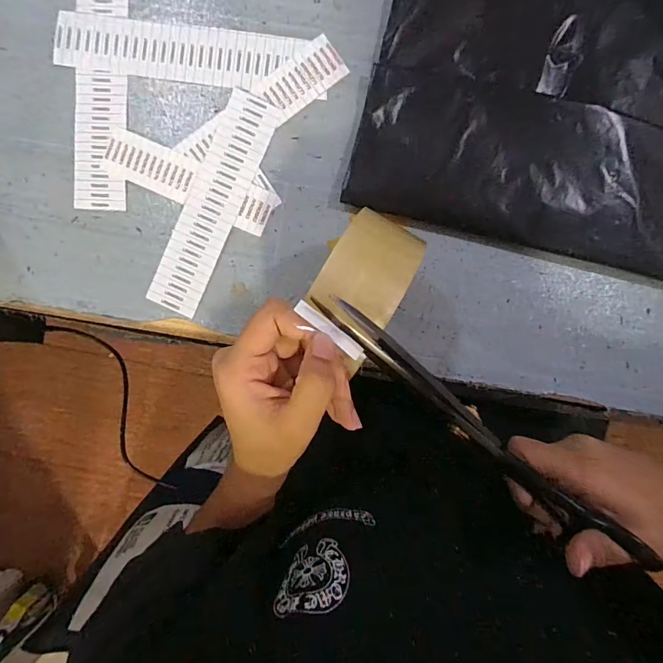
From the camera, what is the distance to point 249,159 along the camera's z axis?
1.138 ft

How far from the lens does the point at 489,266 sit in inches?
13.74

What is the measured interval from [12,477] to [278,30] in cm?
132.1

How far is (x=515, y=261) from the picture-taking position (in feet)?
1.144

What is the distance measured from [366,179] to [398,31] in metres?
0.117

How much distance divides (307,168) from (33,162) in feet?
0.768

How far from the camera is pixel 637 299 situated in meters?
0.343

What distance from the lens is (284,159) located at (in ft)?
1.137

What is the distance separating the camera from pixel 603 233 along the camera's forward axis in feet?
1.073

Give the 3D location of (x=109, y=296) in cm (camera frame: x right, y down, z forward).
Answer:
(-19.1, -3.0, 35.8)

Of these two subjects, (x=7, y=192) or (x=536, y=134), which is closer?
(x=536, y=134)

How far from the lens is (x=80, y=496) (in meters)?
1.141

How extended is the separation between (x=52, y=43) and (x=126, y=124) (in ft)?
0.297

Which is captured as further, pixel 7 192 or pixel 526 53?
pixel 7 192

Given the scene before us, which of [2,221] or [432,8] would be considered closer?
[432,8]

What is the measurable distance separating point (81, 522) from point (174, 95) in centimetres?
120.6

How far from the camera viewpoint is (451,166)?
1.092 ft

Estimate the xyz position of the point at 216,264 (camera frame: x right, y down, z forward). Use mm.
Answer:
(-98, -57, 352)

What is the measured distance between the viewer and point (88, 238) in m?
0.354

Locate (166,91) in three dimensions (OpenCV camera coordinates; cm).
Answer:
(-13.7, -19.9, 34.6)

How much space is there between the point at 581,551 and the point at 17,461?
1.373m
